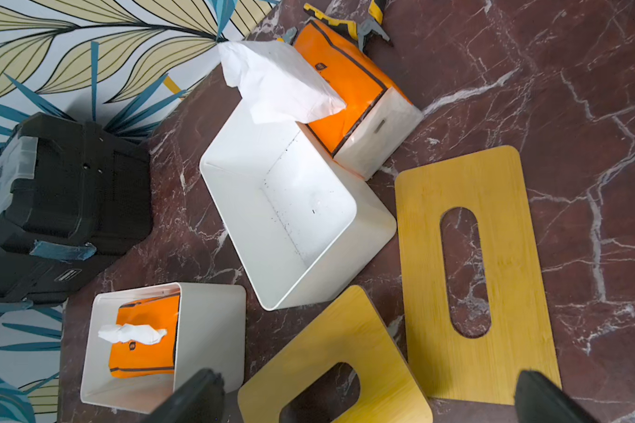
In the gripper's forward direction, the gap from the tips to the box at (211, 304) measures 23.1cm.
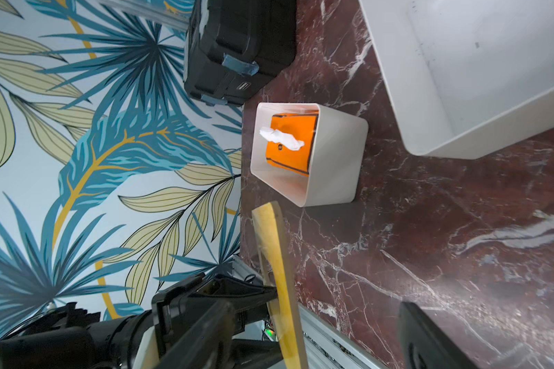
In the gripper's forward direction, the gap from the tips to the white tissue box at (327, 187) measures 22.3cm.
